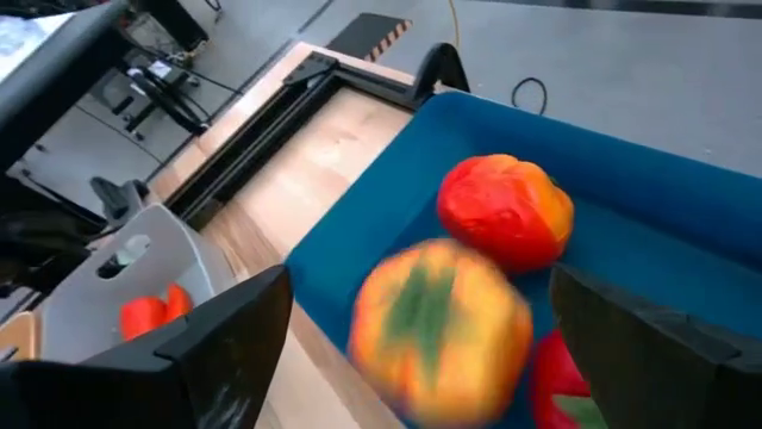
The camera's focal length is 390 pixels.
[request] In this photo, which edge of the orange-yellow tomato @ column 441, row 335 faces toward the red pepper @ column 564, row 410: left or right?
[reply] Right.
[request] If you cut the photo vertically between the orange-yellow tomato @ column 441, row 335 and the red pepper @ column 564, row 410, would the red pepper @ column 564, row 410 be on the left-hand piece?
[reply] No.
